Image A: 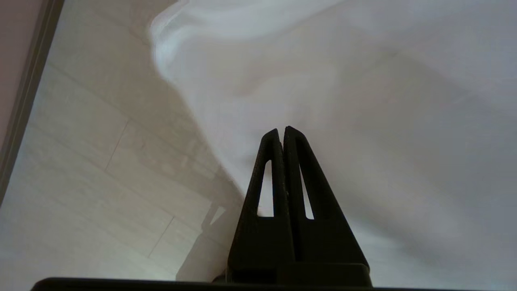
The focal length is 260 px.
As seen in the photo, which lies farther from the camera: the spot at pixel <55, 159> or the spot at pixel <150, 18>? I'd go with the spot at pixel <55, 159>.
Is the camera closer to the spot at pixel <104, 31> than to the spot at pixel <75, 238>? Yes
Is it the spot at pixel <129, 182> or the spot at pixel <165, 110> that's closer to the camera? The spot at pixel <165, 110> is in front.
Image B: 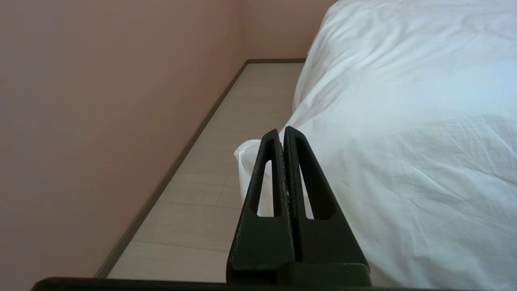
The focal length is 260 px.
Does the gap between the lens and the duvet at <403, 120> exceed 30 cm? Yes
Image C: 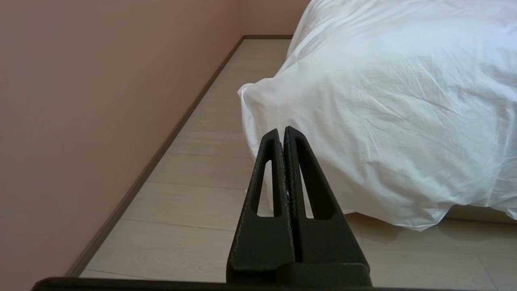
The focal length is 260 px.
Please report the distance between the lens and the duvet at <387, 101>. The depth is 61.1 cm.
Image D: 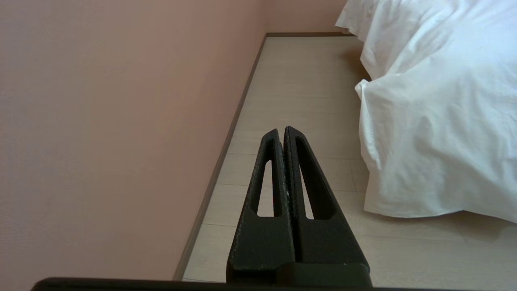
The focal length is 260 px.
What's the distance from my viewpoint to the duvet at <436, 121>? Roughly 63.9 cm.
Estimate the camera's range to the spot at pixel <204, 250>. The spot at pixel <204, 250> sits about 85.1 cm away.
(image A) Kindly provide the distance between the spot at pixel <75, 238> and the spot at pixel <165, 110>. Roughly 60.9 cm in a straight line.
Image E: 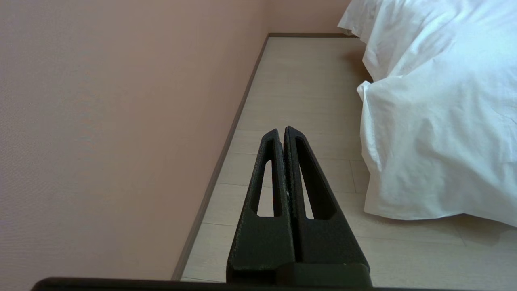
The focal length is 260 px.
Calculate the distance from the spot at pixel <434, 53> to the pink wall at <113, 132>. It's about 74.8 cm.
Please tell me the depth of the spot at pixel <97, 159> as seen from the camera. 42.1 cm from the camera.
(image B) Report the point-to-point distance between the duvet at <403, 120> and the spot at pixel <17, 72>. Roughly 79.3 cm.
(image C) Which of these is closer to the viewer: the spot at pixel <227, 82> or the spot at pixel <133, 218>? The spot at pixel <133, 218> is the nearer one.
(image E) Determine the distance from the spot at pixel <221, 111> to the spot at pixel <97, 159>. approx 73.6 cm
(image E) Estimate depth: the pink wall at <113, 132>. 45.7 cm from the camera.
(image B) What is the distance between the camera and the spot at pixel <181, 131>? Its depth is about 133.8 cm.
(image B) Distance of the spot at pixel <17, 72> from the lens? About 57.0 cm from the camera.
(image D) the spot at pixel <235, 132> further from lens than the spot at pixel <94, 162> Yes
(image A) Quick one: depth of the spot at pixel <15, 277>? Looks like 96.1 cm.
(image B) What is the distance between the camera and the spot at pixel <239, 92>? I'd say 209.9 cm.
